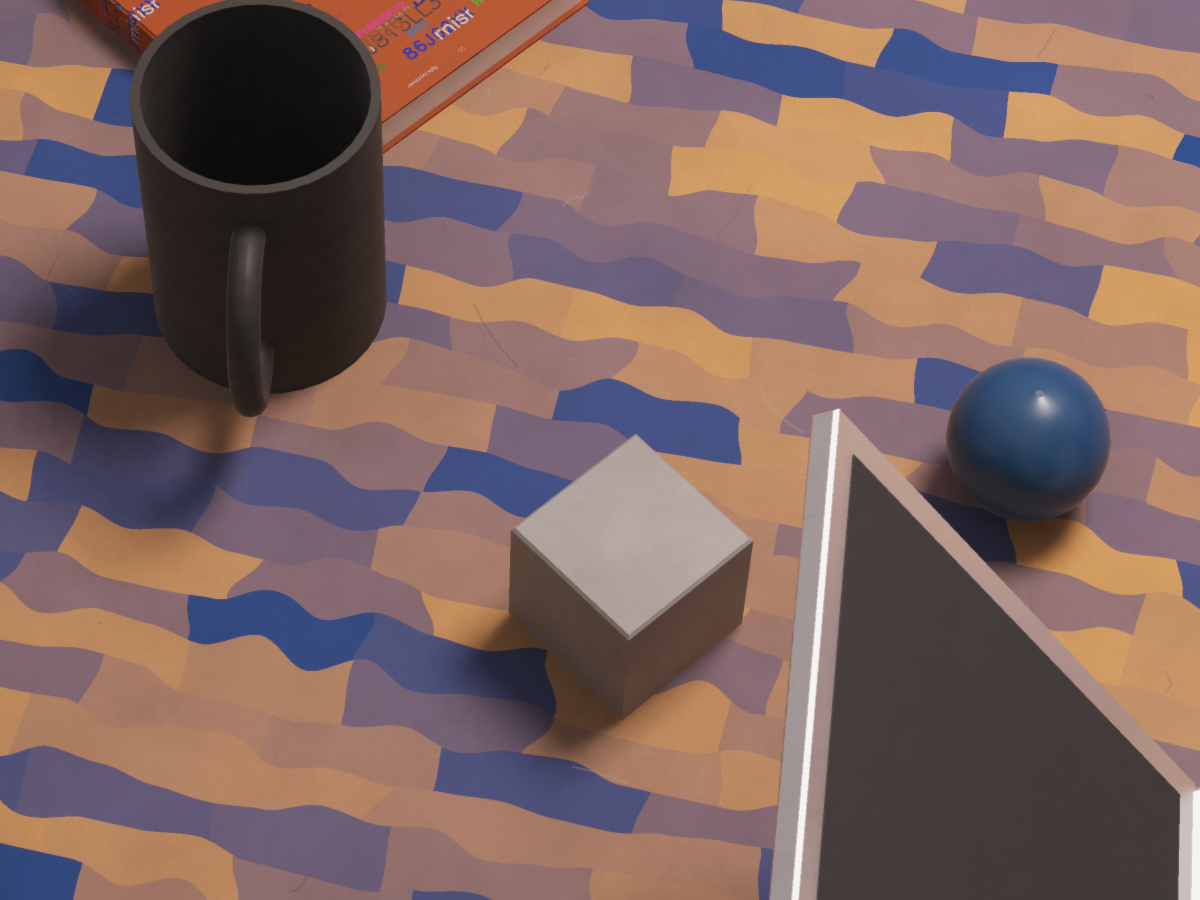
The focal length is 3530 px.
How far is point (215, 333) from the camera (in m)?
1.089
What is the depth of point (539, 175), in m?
1.163
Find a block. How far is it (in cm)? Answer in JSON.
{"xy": [628, 576], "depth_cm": 102.2}
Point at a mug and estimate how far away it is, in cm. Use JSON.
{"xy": [262, 241], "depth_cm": 103.6}
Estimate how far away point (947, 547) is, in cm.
92.8
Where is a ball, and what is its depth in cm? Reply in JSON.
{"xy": [1028, 439], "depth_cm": 105.8}
